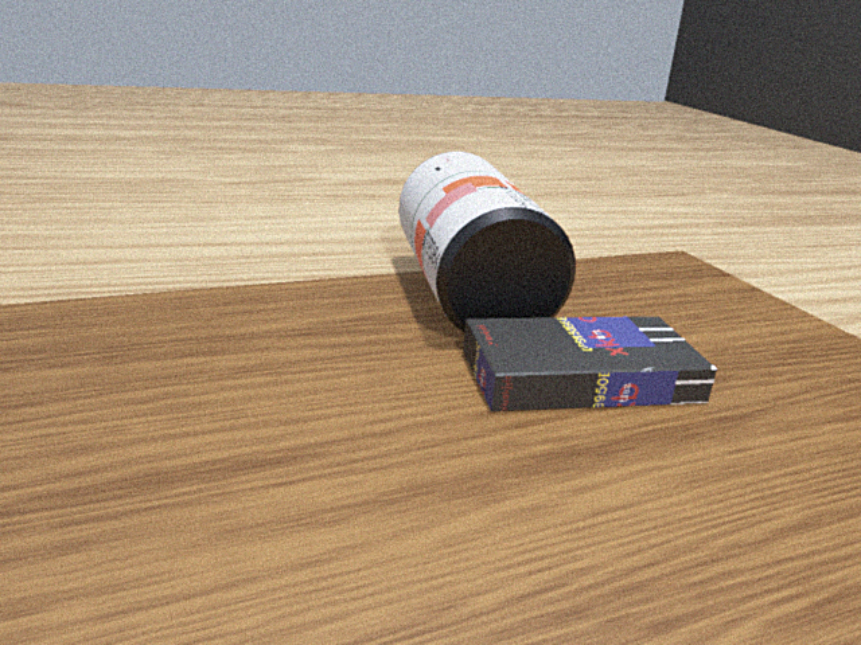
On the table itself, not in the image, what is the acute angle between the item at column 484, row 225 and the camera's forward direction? 13°
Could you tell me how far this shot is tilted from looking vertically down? 65°
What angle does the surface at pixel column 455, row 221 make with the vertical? 44°
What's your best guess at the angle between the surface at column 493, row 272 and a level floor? 90°
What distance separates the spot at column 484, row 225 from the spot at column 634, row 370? 3.4 inches
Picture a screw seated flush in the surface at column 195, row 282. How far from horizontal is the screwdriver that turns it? 90°
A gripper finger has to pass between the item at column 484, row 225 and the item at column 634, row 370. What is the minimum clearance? 0.2 inches
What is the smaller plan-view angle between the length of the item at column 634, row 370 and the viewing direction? 78°
